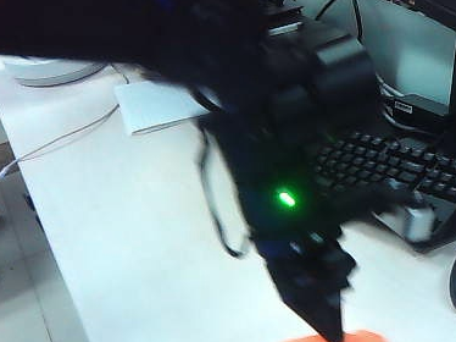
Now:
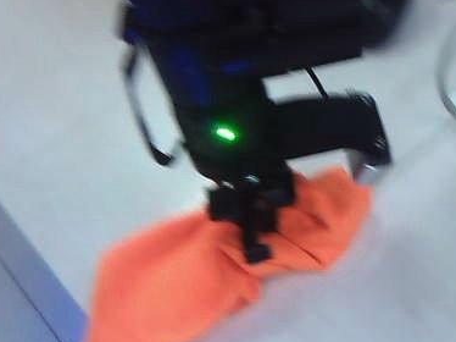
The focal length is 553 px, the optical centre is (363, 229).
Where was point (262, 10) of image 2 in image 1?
moved
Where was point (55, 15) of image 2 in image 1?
[202, 262]
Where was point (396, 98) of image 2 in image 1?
out of view
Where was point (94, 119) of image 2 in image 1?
out of view
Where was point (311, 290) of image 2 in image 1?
out of view
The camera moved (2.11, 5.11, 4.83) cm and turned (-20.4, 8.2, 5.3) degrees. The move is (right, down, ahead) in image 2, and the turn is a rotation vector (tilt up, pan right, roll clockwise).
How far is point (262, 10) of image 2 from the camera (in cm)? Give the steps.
In image 1: it moved, so can't triangulate
Estimated depth ≈ 25.9 cm
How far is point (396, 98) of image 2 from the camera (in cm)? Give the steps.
In image 1: out of view, so can't triangulate
Estimated depth ≈ 53.1 cm
